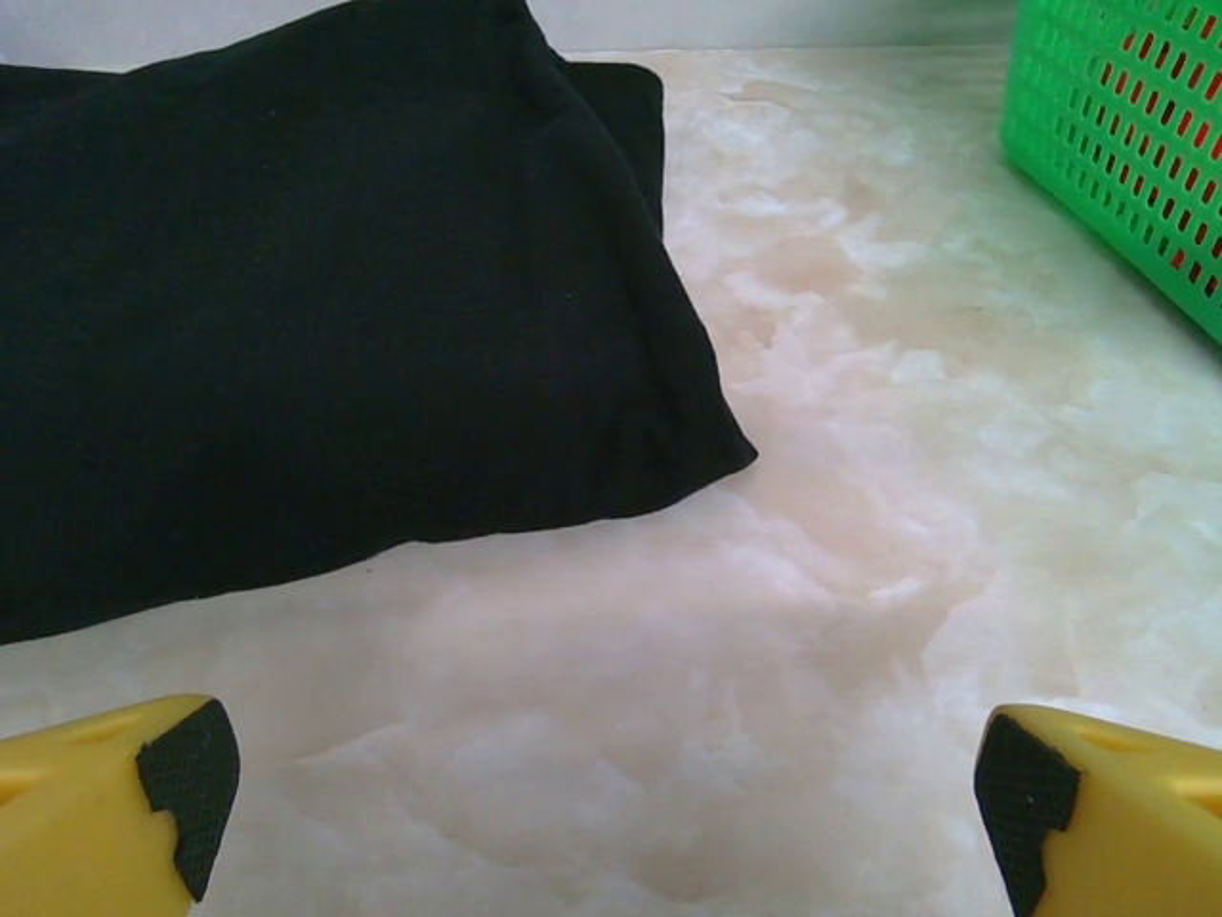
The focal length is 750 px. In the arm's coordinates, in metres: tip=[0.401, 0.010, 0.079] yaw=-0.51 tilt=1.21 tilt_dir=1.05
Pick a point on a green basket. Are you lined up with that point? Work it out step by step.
Green basket: at (1114, 94)
Where the gripper would land if lowered vertically: (596, 882)
Error right in the image ≈ 0.172 m
Error up in the image ≈ 0.225 m
Image right, in the arm's axes = (cos(yaw), sin(yaw)) = (cos(-0.51), sin(-0.51)) = (0.873, -0.488)
Image up, in the arm's axes = (-sin(yaw), cos(yaw)) = (0.488, 0.873)
Move = error right × image right + error up × image up = 0.172 × (0.873, -0.488) + 0.225 × (0.488, 0.873) = (0.260, 0.112) m
Target = tip + move = (0.401, 0.010) + (0.260, 0.112) = (0.661, 0.122) m
Distance to move = √(0.260² + 0.112²) = 0.283 m
Lined up (within 0.02 m)? 0.283 ≥ 0.02, so no
